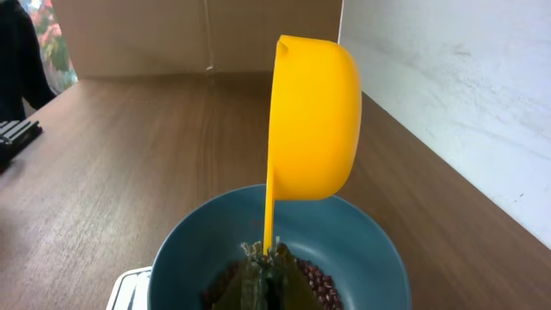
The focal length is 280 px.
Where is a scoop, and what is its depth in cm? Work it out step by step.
Location: (314, 120)
Opposite edges: (268, 145), (355, 151)
Size in pixels = sqrt((355 - 268)^2 + (151 - 145)^2) = 87 px
Actual size: about 3.2 cm
Depth = focal length * actual size / size in pixels = 280 * 3.2 / 87 = 10.3 cm
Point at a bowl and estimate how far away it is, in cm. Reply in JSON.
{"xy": [378, 250], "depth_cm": 21.0}
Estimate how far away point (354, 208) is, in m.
0.233
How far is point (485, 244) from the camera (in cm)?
33.5
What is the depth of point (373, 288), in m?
0.207
